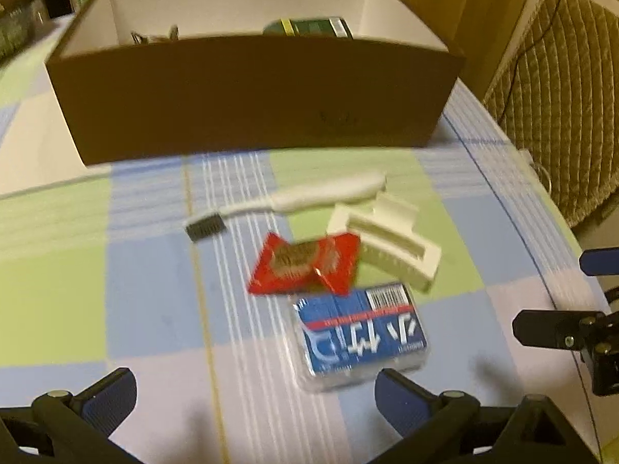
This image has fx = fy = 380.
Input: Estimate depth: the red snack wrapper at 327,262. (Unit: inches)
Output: ~9.7 in
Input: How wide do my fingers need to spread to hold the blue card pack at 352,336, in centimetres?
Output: ~5.6 cm
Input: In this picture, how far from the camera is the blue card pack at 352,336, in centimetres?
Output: ~22.4 cm
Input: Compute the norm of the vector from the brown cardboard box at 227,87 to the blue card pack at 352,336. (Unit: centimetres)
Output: ~21.0 cm
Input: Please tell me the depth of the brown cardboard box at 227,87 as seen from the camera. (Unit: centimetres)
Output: ~27.4 cm
